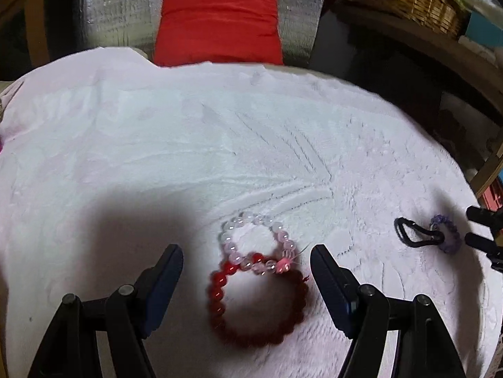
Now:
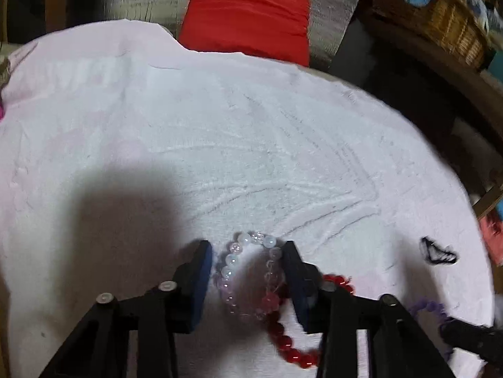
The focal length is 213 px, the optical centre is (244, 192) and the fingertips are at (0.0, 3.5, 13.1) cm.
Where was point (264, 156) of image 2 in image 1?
[206, 156]
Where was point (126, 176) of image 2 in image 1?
[92, 188]
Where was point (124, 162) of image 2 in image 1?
[90, 177]
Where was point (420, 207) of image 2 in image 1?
[396, 186]
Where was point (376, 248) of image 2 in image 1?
[323, 232]
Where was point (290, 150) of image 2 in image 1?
[234, 147]
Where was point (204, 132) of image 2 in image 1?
[158, 143]
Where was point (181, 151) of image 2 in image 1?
[136, 162]
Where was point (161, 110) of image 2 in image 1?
[124, 129]
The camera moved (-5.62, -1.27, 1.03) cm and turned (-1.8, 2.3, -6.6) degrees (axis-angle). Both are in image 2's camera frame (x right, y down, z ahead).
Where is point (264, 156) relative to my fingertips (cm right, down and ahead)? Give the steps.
Same point in image 1: (206, 156)
Lens distortion: small
Without the rotation = (206, 156) rotated by (1.8, -2.3, 6.6) degrees = (202, 144)
Disparity in x = 202 - 264 = -62 px
Pixels from centre = 202 - 244 = -42 px
Depth = (focal length * move right - pixels from centre * move ahead) / disparity = (213 * (-5.62) - (-42) * 1.03) / (-62) = (-1197.06 - (-43.26)) / (-62) = -1153.8 / (-62) = 18.6 cm
Right of the camera = (x - centre x) * depth / focal length = (264 - 244) * 18.6 / 213 = 1.7 cm
Down from the camera = (y - centre y) * depth / focal length = (156 - 192) * 18.6 / 213 = -3.1 cm
From the fingertips = (right, down, depth) - fingertips = (1.7, -3.1, 18.6) - (0.0, 3.5, 13.1) = (1.7, -6.6, 5.5) cm
Between the fingers? no
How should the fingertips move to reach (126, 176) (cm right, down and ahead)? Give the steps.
Same point in image 1: (92, 188)
Lens distortion: too large to triangulate
Depth by eye: about 14.4 cm
Right of the camera: about -9.0 cm
Down from the camera: about -1.2 cm
From the fingertips = (right, down, depth) - fingertips = (-9.0, -1.2, 14.4) - (0.0, 3.5, 13.1) = (-9.0, -4.7, 1.3) cm
Between the fingers? no
